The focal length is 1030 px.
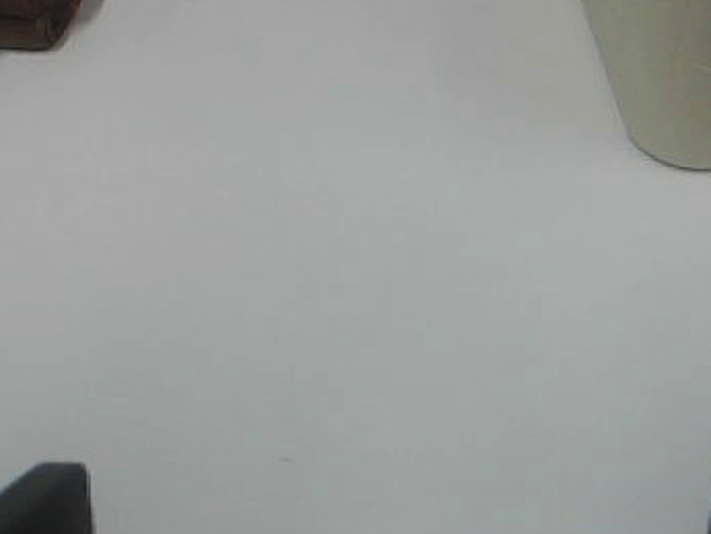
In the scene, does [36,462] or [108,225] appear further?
[108,225]

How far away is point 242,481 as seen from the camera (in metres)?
0.382

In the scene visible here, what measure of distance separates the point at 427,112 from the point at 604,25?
0.100m

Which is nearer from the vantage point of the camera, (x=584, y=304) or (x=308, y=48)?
(x=584, y=304)

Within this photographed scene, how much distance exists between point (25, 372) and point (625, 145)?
0.288m

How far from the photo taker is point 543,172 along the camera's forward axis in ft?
1.575

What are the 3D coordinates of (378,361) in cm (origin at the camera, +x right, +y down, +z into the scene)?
(0.9, 3.8, 41.4)

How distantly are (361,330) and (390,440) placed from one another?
52 millimetres

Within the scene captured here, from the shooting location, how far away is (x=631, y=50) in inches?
18.56

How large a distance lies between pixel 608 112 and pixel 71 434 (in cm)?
29.2

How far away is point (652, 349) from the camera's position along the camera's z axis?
1.370 ft

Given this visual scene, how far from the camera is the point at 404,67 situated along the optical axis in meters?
0.526

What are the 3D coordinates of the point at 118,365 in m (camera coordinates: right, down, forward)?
(-0.094, 0.039, 0.414)

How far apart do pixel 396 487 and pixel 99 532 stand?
10.7 cm

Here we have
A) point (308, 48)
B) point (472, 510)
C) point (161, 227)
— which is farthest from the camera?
point (308, 48)

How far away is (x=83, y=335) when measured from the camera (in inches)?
16.68

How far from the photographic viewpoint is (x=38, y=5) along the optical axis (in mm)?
522

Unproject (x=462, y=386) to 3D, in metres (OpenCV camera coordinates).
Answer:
(0.043, 0.047, 0.407)

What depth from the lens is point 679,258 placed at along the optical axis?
44.7cm

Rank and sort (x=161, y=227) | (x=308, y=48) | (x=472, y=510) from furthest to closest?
(x=308, y=48)
(x=161, y=227)
(x=472, y=510)

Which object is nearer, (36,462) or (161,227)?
(36,462)

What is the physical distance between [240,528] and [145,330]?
0.097 m

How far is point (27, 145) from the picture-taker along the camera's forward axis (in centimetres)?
49.1
